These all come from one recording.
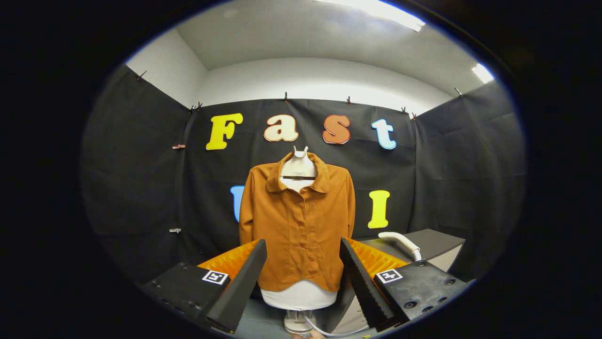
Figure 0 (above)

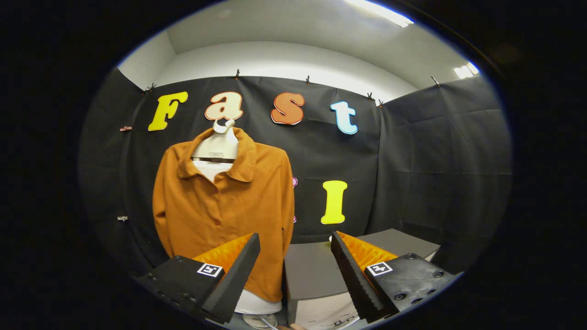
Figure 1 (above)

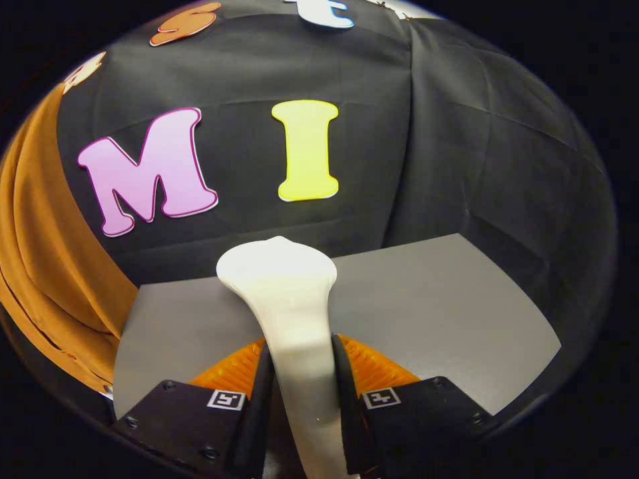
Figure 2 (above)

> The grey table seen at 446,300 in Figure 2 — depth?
Approx. 19.8 cm.
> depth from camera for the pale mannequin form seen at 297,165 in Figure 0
Approx. 57.5 cm.
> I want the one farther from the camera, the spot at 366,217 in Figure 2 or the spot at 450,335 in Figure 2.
The spot at 366,217 in Figure 2.
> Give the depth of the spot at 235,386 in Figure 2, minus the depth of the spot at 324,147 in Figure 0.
-92.5 cm.
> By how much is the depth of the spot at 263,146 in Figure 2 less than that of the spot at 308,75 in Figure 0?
67.8 cm.
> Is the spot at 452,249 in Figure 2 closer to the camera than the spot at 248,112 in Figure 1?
Yes.
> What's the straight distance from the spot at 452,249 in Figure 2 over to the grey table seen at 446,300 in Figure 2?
Approx. 10.5 cm.
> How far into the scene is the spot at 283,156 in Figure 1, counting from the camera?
Approx. 40.9 cm.
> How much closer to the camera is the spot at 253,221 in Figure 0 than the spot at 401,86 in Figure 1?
85.8 cm.
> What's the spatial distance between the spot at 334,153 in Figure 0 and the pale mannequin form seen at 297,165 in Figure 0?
Approx. 49.8 cm.
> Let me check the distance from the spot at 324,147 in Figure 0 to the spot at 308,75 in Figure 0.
Approx. 88.8 cm.
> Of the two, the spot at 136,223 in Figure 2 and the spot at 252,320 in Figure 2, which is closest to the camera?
The spot at 252,320 in Figure 2.
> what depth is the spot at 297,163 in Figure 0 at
Approx. 57.9 cm.
